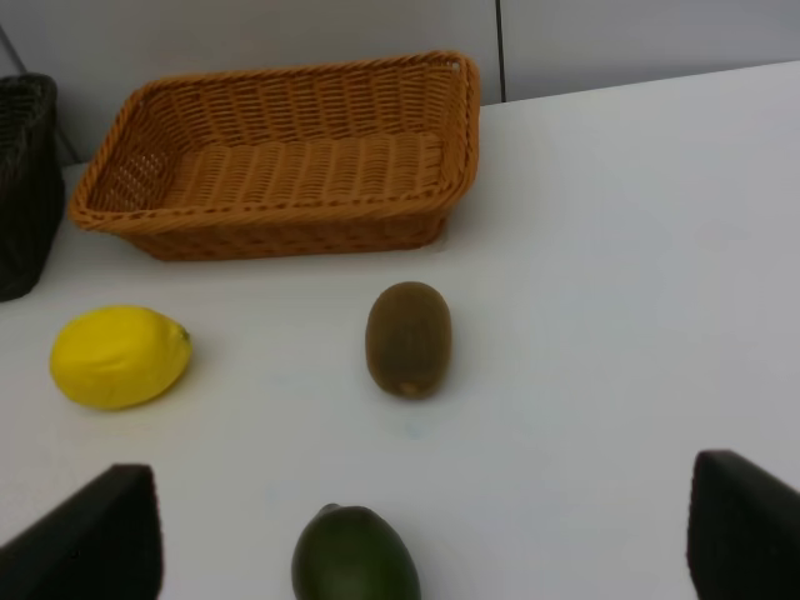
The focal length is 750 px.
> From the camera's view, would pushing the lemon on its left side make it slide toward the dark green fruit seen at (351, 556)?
yes
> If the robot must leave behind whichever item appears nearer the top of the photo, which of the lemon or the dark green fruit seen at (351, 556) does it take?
the dark green fruit
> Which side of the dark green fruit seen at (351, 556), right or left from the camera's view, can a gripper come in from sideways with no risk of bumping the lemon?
right
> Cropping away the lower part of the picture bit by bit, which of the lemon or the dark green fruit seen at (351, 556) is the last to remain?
the lemon
